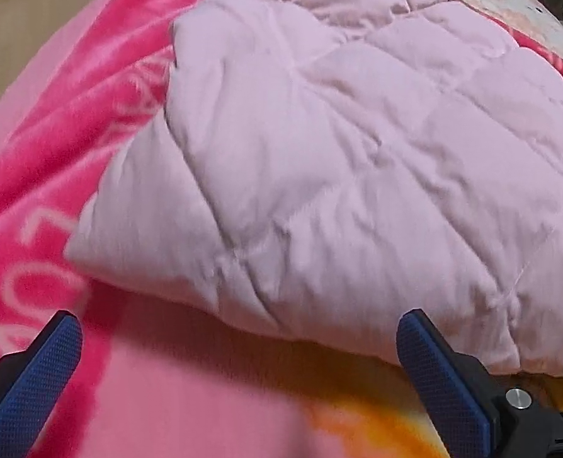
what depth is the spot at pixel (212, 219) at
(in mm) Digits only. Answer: 129
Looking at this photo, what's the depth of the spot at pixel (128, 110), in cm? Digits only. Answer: 24.3
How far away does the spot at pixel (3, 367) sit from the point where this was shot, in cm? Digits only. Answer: 7.0
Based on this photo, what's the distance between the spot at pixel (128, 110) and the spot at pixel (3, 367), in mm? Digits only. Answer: 212
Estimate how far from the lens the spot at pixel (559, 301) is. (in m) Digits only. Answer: 0.123
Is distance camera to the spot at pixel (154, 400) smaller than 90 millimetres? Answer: No
